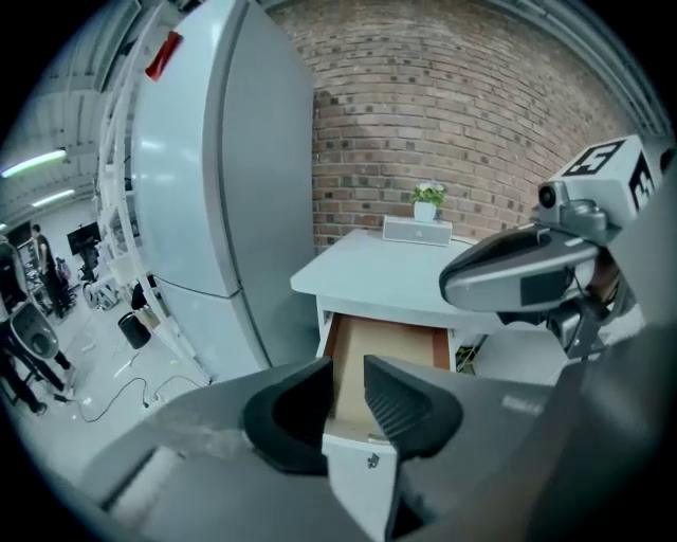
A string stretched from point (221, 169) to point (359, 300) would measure 14 inches.
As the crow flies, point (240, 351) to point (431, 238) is 28 inches.
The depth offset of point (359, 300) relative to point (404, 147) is -13 inches.
